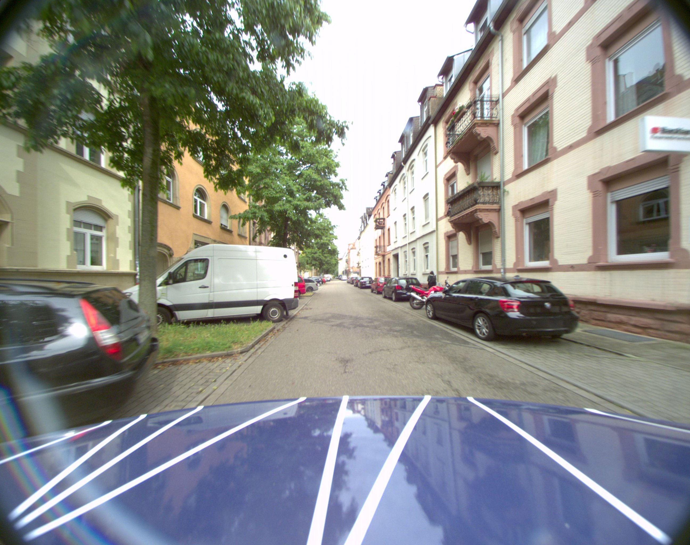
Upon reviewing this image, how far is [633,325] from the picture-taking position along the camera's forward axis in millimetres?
5291

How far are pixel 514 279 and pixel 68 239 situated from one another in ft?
49.0

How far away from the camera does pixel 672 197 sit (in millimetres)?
4610

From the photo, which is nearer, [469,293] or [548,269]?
[469,293]

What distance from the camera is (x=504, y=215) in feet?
30.3

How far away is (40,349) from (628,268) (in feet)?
30.8

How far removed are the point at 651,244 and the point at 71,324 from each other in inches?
558

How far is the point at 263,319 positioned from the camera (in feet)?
26.4

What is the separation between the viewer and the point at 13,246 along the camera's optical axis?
617cm

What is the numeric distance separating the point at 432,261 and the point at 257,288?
467 inches

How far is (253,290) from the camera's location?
788cm

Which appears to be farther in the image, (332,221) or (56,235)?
(332,221)

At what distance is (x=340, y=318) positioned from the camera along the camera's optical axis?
954cm

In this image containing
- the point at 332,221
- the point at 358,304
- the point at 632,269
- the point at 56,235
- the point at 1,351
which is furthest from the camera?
the point at 332,221

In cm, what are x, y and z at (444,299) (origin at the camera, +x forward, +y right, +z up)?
(713, 290, -72)

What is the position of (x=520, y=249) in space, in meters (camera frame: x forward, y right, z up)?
(8.56, 6.16, 0.91)

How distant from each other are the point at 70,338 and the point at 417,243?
18890mm

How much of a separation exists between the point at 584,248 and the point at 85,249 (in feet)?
50.3

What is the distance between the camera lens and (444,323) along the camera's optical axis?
780 cm

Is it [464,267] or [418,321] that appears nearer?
[418,321]

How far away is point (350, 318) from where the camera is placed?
956 cm

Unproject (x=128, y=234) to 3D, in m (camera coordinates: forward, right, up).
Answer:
(9.86, -8.85, 1.66)

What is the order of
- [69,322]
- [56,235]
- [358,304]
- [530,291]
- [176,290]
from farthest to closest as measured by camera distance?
[358,304] → [56,235] → [176,290] → [530,291] → [69,322]
